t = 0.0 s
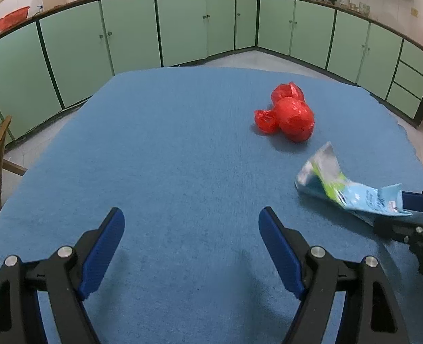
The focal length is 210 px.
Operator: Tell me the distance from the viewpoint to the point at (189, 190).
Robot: ~17.6 cm.
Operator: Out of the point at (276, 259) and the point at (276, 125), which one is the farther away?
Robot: The point at (276, 125).
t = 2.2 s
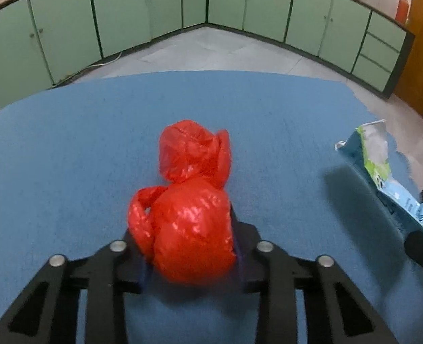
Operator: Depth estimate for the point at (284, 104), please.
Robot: ~20.7 cm.
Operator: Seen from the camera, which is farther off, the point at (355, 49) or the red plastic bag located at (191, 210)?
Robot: The point at (355, 49).
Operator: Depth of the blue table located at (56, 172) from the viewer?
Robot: ~13.6 cm.
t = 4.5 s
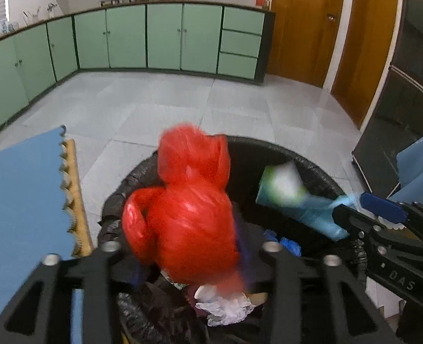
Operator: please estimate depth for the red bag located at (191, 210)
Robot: ~9.5 cm.
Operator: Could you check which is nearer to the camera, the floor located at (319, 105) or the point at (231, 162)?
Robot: The point at (231, 162).
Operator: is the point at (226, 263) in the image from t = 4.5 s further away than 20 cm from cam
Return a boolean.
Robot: False
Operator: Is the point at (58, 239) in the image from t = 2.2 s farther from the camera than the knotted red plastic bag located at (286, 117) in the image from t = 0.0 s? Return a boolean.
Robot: False
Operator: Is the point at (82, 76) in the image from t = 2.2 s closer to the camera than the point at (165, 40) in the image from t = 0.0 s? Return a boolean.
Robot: True
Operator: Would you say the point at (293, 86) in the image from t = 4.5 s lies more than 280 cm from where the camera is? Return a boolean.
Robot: False
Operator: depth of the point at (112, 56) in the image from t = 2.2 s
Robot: ~131.0 cm.
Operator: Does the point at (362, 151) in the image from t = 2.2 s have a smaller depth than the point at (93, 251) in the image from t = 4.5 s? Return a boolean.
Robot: False
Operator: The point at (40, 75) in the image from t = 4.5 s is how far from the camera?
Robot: ~133.2 cm.
